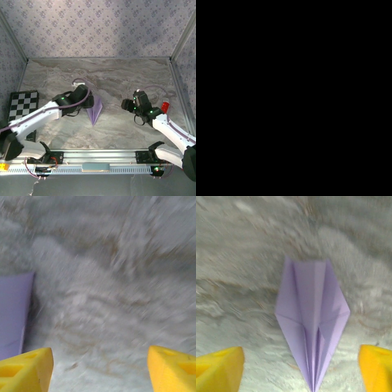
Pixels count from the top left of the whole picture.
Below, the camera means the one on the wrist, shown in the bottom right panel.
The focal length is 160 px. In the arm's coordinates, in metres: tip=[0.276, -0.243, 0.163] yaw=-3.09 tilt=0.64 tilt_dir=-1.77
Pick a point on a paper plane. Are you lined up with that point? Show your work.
Paper plane: pixel (309, 318)
Where the gripper would land if it went straight down: (281, 333)
Error right in the picture ~ 0.043 m
Error up in the picture ~ 0.023 m
Picture right, in the arm's axes = (cos(yaw), sin(yaw)) = (cos(-3.09), sin(-3.09)) = (-0.999, -0.052)
Picture up, in the arm's axes = (-sin(yaw), cos(yaw)) = (0.052, -0.999)
Move = error right * picture right + error up * picture up = 0.043 * (-0.999, -0.052) + 0.023 * (0.052, -0.999) = (-0.042, -0.025) m
Target = tip + move = (0.276, -0.243) + (-0.042, -0.025) = (0.234, -0.268) m
Distance to move = sqrt((-0.042)**2 + (-0.025)**2) = 0.049 m
Lined up (within 0.02 m)? 0.049 >= 0.02, so no
